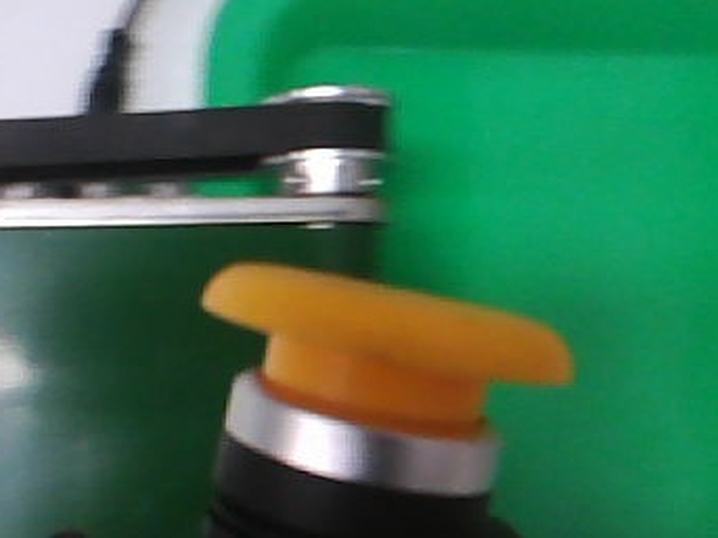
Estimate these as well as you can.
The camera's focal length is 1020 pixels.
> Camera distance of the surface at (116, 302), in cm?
19.1 cm.
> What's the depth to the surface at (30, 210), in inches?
7.4 in.
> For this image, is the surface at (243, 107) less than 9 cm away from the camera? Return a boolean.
False
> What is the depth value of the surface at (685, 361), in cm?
28.9 cm.
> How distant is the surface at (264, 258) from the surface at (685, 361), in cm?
14.4 cm.
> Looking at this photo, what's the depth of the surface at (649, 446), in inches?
11.1 in.
